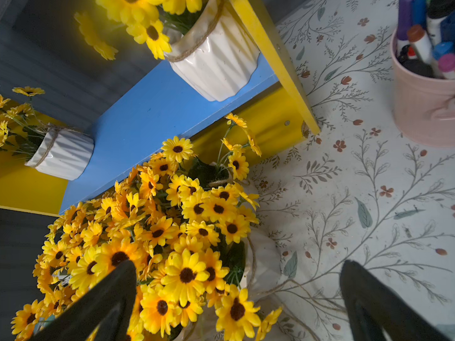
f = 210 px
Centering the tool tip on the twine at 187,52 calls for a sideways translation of 5.5 centimetres to the left.
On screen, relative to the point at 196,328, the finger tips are higher.
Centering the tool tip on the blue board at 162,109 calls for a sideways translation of 13.1 centimetres to the left.
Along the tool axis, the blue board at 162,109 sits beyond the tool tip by 26.9 centimetres.
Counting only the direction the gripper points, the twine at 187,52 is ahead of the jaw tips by 16.0 centimetres.
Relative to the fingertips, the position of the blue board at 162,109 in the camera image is higher.
